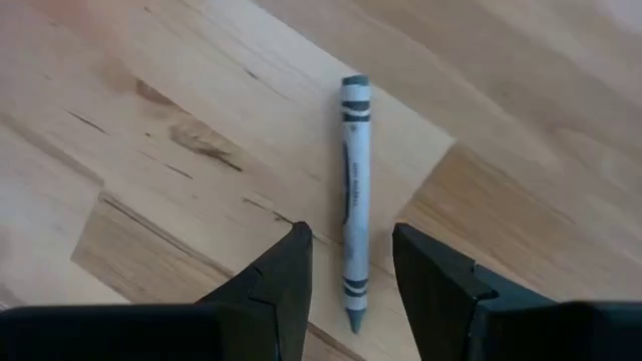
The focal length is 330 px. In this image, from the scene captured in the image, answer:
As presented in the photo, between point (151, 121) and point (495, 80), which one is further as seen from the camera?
point (151, 121)

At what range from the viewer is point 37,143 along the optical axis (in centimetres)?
13.1

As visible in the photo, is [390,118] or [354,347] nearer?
[390,118]

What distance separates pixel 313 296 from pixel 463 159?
7.4 centimetres

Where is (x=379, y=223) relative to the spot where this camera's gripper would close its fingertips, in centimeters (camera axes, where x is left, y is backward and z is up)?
(-0.8, -0.5, 0.4)

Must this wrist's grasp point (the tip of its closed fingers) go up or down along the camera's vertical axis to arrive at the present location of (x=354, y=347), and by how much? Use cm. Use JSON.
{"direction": "down", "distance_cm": 4.7}

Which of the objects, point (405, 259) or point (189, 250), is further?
point (189, 250)

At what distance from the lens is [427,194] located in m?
0.11

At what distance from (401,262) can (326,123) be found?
1.98 inches

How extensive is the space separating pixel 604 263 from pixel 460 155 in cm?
5.8

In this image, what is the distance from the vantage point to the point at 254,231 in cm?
12.3

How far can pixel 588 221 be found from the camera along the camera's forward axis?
10.2cm

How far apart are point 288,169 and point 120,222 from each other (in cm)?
7.6

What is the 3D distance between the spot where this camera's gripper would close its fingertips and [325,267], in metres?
0.02

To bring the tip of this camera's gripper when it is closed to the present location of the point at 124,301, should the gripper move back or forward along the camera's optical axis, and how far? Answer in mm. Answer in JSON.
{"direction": "forward", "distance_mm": 33}

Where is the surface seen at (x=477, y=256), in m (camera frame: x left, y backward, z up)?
(-0.051, -0.111, -0.026)

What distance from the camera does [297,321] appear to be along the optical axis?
0.07 meters

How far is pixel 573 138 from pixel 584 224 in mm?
28

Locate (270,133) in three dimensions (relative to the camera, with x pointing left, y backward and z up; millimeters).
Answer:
(20, -114, 16)

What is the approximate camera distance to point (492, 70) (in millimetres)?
97

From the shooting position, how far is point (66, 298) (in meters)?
0.15

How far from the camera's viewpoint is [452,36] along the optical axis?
0.10 metres

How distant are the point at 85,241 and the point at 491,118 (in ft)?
0.54

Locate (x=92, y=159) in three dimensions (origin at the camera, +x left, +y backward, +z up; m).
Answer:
(0.094, -0.128, 0.008)

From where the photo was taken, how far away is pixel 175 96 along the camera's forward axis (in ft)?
0.38
